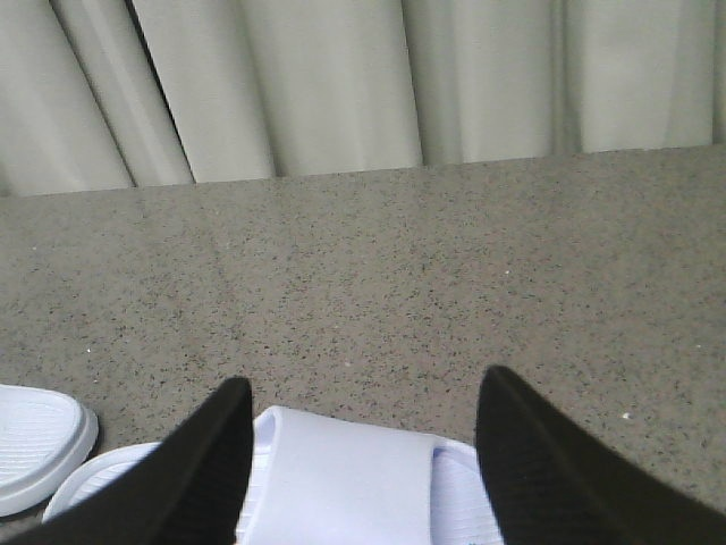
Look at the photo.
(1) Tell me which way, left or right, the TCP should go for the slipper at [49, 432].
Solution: left
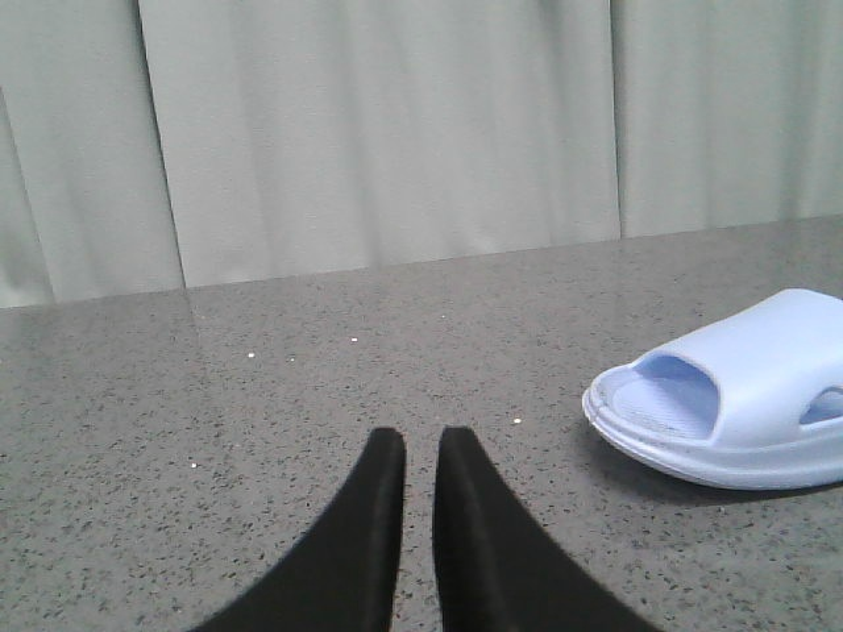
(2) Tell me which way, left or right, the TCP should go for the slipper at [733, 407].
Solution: right
